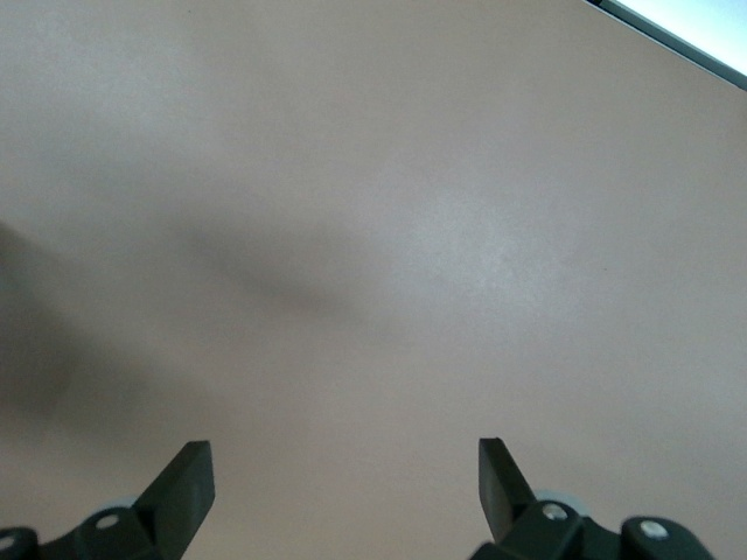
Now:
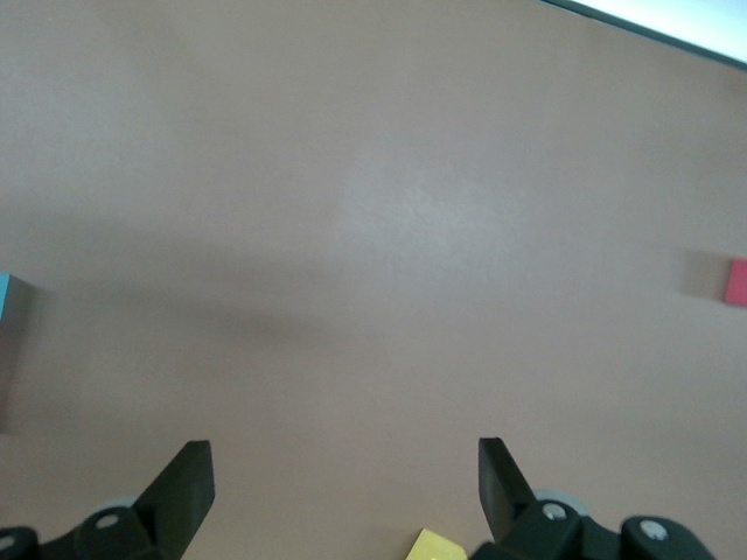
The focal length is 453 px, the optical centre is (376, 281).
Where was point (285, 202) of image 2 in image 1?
[335, 244]
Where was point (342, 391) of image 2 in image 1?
[355, 477]
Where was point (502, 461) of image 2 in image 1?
on the gripper
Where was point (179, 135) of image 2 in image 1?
[226, 141]
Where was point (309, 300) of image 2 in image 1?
[339, 364]
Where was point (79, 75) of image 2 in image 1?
[125, 47]
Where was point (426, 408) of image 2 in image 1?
[449, 517]
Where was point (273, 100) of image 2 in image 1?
[346, 121]
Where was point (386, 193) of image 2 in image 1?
[458, 256]
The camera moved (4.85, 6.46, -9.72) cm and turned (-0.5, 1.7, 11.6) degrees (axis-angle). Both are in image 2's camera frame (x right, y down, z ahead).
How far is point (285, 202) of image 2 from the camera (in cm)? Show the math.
In image 1: (335, 244)
Lens distortion: small
Corrected for the turn = (335, 244) rotated by (0.5, -1.7, -11.6) degrees = (314, 250)
Shift in y = 250 - 202 = 48 px
Pixels from centre = 250 - 281 = -31 px
Depth = (focal length * move down - pixels from centre * move ahead) / shift = (453 * 6.46 - (-31) * (-9.72)) / 48 = (2926.38 - 301.32) / 48 = 2625.06 / 48 = 54.7 cm
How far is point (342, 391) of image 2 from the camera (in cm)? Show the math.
In image 1: (355, 477)
Lens distortion: small
Corrected for the turn = (355, 477) rotated by (0.5, -1.7, -11.6) degrees = (381, 474)
Shift in y = 474 - 391 = 83 px
Pixels from centre = 474 - 281 = 193 px
Depth = (focal length * move down - pixels from centre * move ahead) / shift = (453 * 6.46 - 193 * (-9.72)) / 83 = (2926.38 - (-1875.96)) / 83 = 4802.34 / 83 = 57.9 cm
